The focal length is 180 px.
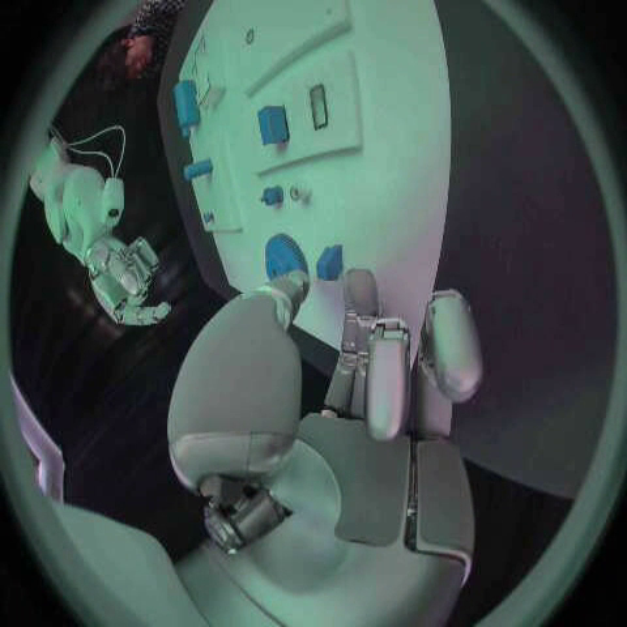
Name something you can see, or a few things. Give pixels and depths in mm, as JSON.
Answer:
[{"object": "small blue block", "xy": [328, 261], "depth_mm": 134}]

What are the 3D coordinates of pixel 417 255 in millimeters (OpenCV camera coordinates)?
(68, -31, 106)

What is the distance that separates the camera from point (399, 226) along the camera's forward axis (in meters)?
0.10

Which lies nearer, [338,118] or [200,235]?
[338,118]

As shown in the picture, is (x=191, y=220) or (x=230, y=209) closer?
(x=230, y=209)

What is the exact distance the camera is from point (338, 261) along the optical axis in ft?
0.48

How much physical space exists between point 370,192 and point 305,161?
0.06m

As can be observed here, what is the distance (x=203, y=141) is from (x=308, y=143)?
0.743 ft

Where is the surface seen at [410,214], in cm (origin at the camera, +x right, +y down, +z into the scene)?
(6.0, -5.0, 9.6)

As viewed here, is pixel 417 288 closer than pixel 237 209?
Yes

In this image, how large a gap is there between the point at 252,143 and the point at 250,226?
0.09 metres

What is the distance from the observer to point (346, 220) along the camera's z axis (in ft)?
0.42

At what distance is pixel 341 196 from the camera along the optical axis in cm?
12.0

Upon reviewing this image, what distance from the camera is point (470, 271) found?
0.283 feet

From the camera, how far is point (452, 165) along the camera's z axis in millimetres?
66

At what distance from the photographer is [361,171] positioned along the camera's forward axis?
4.00 inches

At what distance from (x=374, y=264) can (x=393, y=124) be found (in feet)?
0.27

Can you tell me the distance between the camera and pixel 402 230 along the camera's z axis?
10.5 cm
